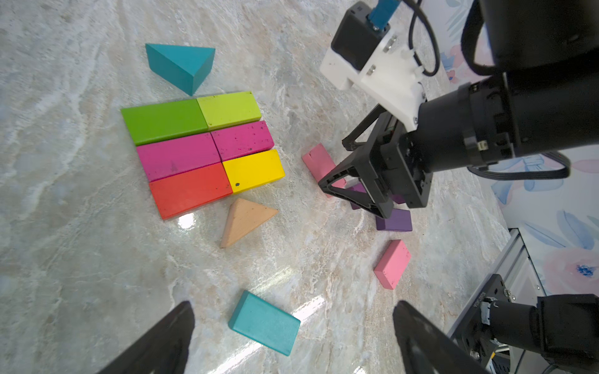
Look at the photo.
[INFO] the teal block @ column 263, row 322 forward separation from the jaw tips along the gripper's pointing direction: 5 cm.
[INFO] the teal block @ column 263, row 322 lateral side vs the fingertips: Left.
